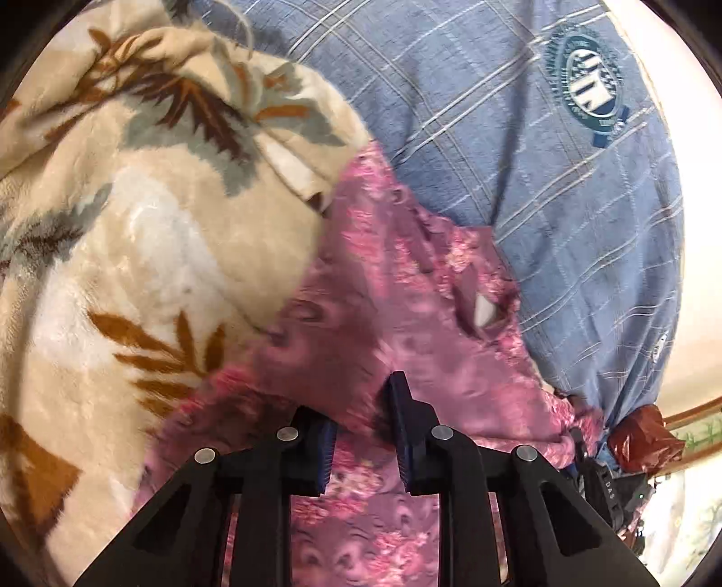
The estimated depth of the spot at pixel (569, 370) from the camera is 411 millimetres.
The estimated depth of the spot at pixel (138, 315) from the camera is 94 millimetres.
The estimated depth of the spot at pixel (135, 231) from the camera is 99 millimetres.
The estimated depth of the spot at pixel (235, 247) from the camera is 135 millimetres.
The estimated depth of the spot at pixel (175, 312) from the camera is 107 millimetres.
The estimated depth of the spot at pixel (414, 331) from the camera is 186 millimetres.
